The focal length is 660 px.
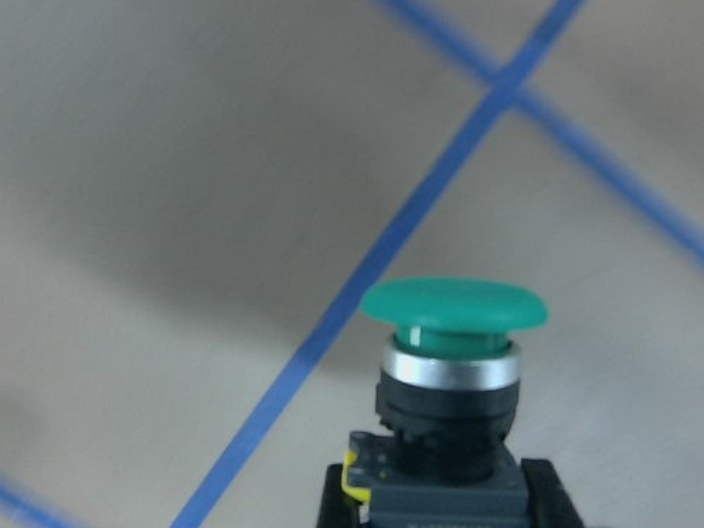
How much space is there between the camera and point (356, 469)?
0.459ft

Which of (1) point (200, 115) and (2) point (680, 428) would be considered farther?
(2) point (680, 428)

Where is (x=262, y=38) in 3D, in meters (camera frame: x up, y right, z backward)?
(0.085, -0.034, -0.251)

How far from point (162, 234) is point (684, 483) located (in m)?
0.247

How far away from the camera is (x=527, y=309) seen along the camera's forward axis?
14.2 centimetres

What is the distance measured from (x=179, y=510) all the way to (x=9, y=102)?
0.561 ft

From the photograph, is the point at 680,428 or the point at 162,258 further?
the point at 680,428

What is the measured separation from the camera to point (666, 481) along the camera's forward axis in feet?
0.929

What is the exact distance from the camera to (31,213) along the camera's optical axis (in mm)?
253

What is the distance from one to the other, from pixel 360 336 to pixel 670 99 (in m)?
0.159

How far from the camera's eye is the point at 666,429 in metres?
0.280

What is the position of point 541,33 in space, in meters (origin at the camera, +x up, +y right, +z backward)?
(0.091, 0.075, -0.256)

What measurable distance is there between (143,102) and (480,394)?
0.178 meters

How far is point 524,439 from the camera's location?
277 millimetres

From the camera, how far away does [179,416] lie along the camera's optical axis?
0.267m

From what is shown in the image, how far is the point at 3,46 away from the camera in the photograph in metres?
0.246

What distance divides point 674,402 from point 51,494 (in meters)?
0.262

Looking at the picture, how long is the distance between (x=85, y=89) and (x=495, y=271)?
172mm

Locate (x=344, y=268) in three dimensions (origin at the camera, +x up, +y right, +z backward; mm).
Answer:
(-2, -3, -263)

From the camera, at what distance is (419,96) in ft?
0.842
